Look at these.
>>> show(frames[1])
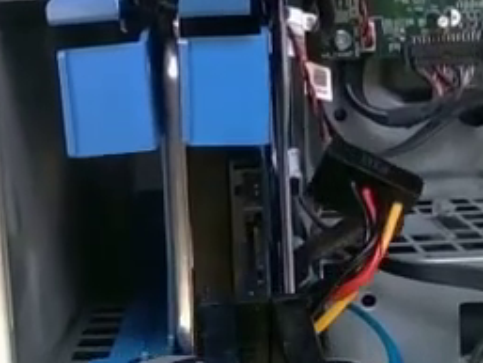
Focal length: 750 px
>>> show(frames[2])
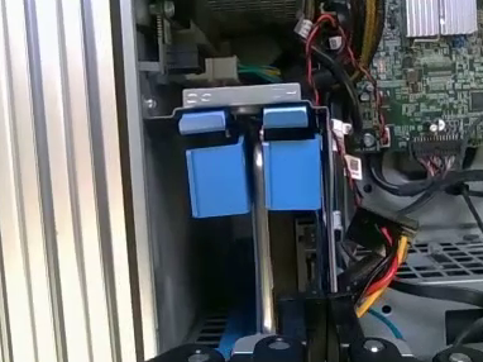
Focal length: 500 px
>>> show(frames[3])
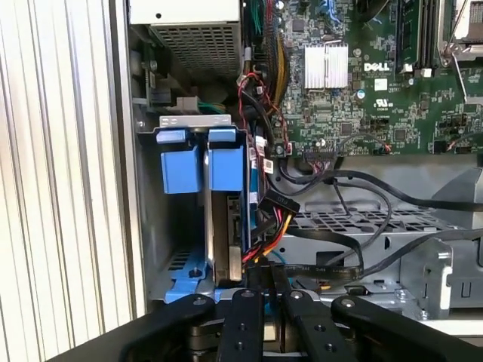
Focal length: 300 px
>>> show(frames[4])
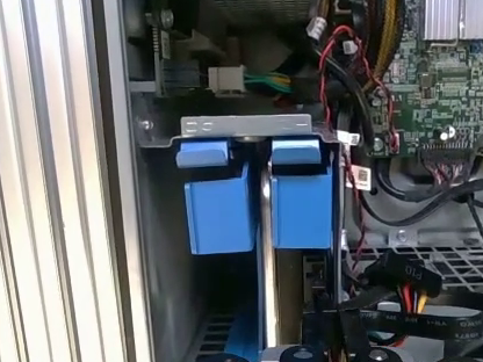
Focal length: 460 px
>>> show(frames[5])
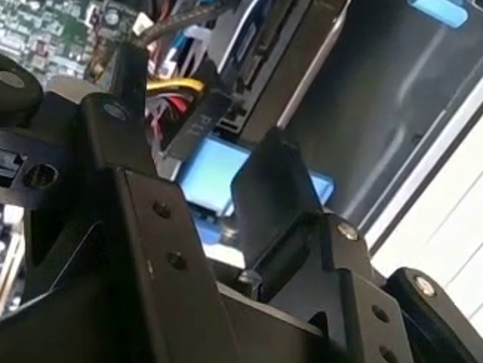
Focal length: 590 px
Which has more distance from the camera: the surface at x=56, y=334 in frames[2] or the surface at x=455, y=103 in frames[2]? The surface at x=56, y=334 in frames[2]
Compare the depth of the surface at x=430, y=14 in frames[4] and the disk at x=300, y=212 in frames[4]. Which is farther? The surface at x=430, y=14 in frames[4]
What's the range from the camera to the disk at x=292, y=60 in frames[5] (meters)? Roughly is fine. 0.19 meters
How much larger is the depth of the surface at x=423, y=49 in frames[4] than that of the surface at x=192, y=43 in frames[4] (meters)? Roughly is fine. 0.09 meters
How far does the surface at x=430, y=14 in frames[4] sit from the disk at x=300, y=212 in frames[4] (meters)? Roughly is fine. 0.18 meters
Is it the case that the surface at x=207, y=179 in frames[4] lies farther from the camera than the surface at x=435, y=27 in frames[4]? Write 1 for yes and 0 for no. 0
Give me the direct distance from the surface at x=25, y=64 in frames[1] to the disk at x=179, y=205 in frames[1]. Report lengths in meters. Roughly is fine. 0.05 meters
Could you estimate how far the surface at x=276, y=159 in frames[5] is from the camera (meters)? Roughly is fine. 0.15 meters
